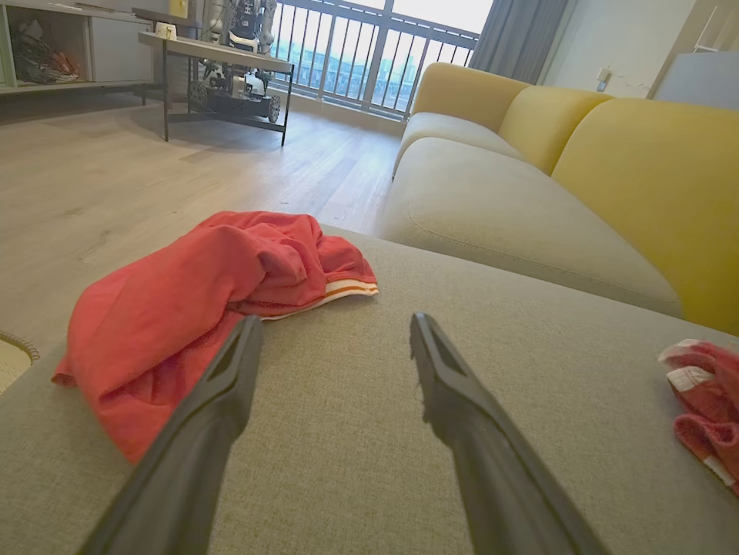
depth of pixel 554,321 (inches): 16
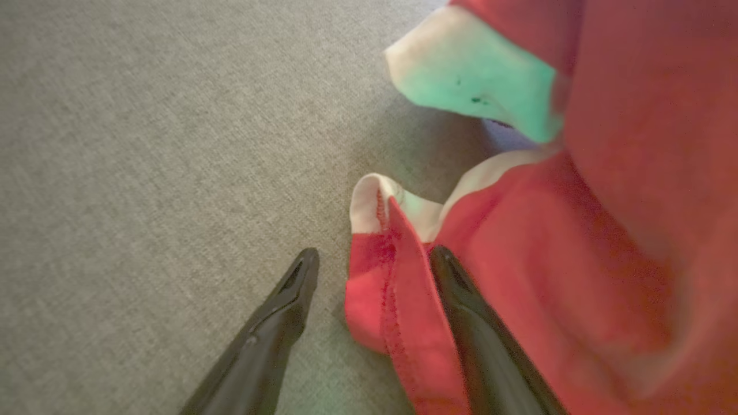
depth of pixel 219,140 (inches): 4
